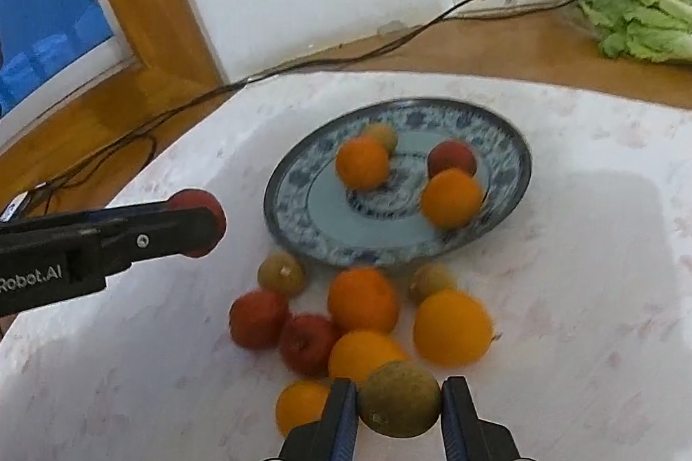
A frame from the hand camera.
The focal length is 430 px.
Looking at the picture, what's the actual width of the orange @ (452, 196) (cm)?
3.4 cm
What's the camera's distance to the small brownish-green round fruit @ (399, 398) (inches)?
4.4 in
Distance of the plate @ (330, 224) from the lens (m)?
0.265 m
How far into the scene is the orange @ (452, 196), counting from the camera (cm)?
22.4 cm
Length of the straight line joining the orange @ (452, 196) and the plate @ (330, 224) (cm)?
8.4 cm
